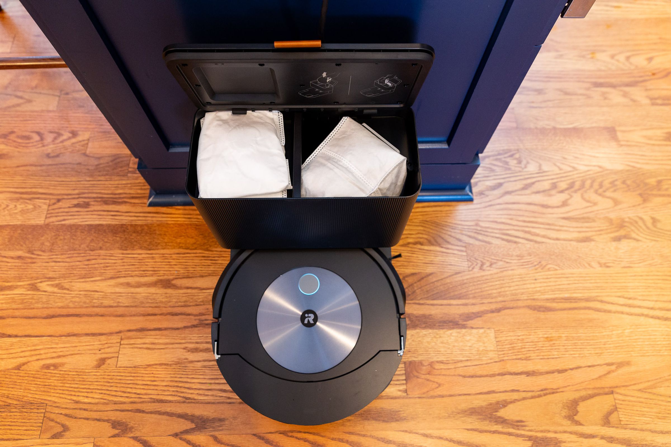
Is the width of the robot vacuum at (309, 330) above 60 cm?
Nope

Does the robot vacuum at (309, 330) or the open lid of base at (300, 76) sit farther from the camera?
The robot vacuum

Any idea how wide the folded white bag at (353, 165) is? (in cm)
Approx. 14.7 cm

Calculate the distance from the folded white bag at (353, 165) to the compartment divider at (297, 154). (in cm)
Approx. 7.9 cm

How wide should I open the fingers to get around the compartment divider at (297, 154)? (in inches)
Approx. 0.4 in

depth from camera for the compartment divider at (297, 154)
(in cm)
Approx. 67.0 cm

